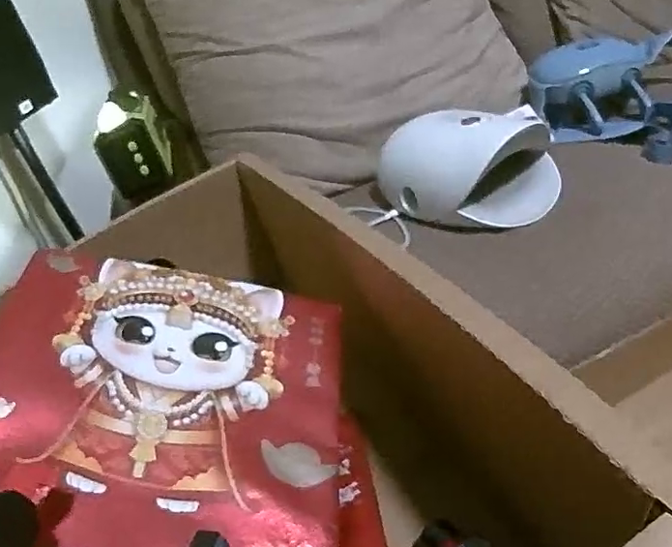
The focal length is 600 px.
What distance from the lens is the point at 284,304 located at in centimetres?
27.7

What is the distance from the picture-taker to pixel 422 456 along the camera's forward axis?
0.27 metres

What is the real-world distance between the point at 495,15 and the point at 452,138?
1.641 ft

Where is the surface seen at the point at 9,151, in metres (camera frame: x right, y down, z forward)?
(-0.647, -0.272, 1.055)

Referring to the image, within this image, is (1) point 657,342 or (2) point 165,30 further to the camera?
(2) point 165,30

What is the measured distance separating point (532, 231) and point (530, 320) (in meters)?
0.14

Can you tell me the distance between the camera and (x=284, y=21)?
824 mm

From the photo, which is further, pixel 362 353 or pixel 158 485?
pixel 362 353

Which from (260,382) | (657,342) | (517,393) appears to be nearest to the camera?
(517,393)

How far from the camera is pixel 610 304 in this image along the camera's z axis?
0.54m

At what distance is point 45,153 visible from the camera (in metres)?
1.08

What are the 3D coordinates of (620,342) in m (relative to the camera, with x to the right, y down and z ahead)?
(0.283, 0.059, 0.543)

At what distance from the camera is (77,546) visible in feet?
0.54

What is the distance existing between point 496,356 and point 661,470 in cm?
6.2

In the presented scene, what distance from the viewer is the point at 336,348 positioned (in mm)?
264

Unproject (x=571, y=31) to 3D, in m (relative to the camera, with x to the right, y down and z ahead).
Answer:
(0.422, -0.462, 0.974)

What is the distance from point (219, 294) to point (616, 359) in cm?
44.2

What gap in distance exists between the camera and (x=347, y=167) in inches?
32.44

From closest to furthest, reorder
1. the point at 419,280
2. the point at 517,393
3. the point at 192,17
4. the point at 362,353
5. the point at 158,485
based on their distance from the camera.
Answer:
the point at 517,393 < the point at 158,485 < the point at 419,280 < the point at 362,353 < the point at 192,17

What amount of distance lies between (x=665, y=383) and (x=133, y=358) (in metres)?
0.60

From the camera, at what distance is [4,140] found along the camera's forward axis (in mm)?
1046

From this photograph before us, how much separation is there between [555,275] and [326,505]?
1.424 ft

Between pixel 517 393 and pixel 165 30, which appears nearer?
pixel 517 393
